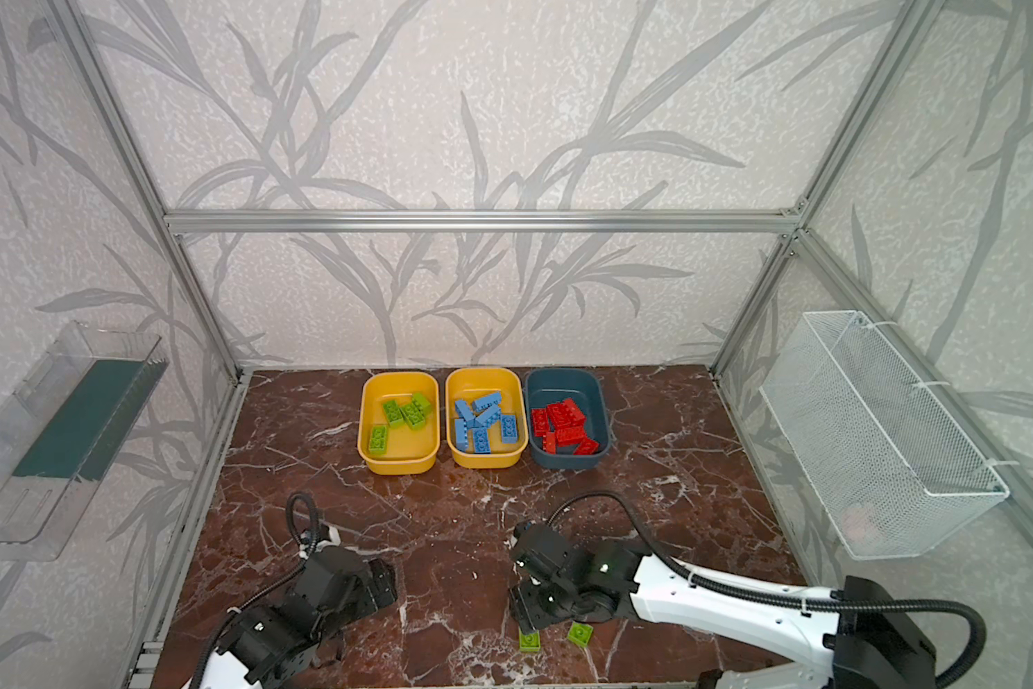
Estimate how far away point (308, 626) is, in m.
0.592
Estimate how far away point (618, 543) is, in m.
0.596
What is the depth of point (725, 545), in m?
0.946
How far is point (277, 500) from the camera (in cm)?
101.0
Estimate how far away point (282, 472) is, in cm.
105.1
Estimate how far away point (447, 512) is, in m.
0.989
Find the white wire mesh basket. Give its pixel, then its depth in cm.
(881, 461), 65.8 cm
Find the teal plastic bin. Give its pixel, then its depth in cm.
(592, 400), 113.7 cm
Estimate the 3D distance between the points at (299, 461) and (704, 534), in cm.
81.3
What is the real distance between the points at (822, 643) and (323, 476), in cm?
84.8
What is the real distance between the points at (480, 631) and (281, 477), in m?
0.499
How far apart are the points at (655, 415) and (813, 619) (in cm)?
74.0
